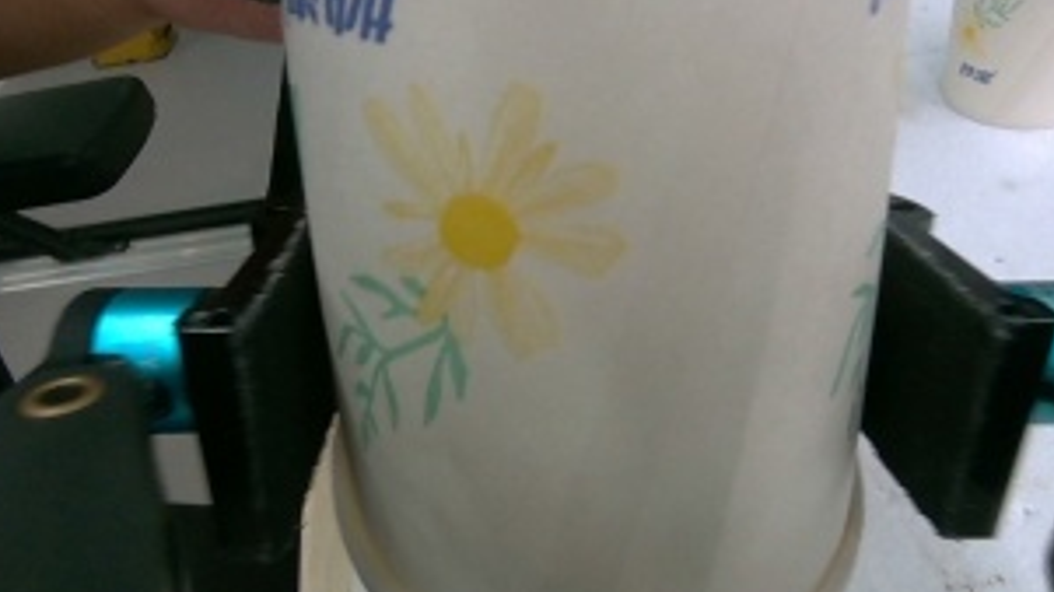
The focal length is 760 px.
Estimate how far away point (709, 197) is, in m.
0.066
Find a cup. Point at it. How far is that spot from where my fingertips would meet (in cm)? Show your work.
Where the fingertips would meet: pixel (580, 337), depth ≈ 11.2 cm
Cup: pixel (569, 124), depth ≈ 6.4 cm
Forward = object depth − fingertip depth = 6.4 − 11.2 = -4.8 cm
Right of the fingertips ≈ -0.5 cm
Down from the fingertips ≈ -2.1 cm
Total distance = √(forward² + right² + down²) = √((-4.8)² + (-0.5)² + (-2.1)²) = 5.3 cm
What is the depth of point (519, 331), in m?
0.072
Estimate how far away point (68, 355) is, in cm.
8.2
